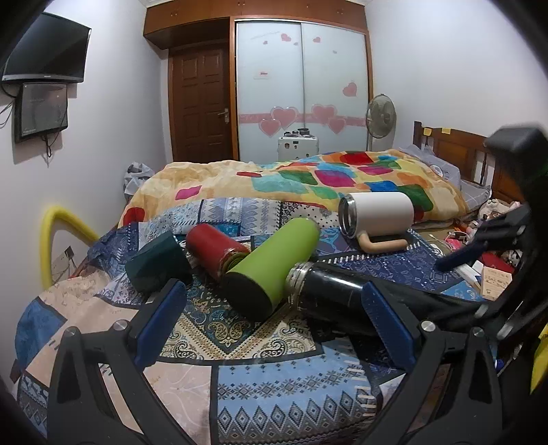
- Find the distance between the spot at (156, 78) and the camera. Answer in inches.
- 76 inches
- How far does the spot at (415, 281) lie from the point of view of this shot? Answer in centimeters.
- 25 centimeters
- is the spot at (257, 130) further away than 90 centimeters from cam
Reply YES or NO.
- YES
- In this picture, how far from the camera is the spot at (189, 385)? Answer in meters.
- 0.14 meters
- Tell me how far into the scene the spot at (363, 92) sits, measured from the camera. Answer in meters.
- 1.90 meters
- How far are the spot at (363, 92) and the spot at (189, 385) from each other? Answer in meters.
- 2.61 meters
